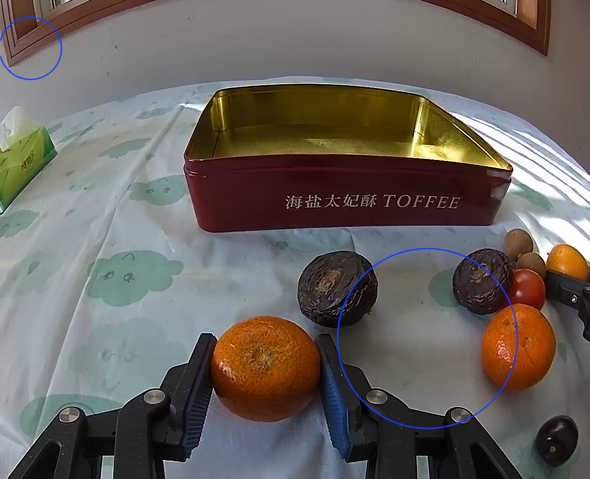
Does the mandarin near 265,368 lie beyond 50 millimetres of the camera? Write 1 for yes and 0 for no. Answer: 1
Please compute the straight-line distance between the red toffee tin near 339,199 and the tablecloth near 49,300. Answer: Around 196 millimetres
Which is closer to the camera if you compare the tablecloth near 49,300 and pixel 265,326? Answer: Pixel 265,326
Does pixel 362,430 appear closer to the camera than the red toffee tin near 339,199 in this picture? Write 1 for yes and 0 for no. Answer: 1
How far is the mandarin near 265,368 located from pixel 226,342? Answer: Around 18 millimetres
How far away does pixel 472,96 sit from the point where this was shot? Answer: Around 624 millimetres
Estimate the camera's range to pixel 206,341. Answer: Around 102 millimetres
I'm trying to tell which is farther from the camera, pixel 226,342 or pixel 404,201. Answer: Pixel 404,201
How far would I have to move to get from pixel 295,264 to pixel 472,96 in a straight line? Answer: Around 792 millimetres
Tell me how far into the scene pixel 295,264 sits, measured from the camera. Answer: Around 164 millimetres
